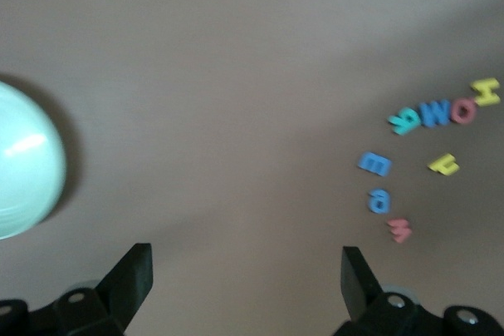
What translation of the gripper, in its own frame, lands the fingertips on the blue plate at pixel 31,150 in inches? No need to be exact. It's 11 inches left, 1 inch up and 9 inches forward.
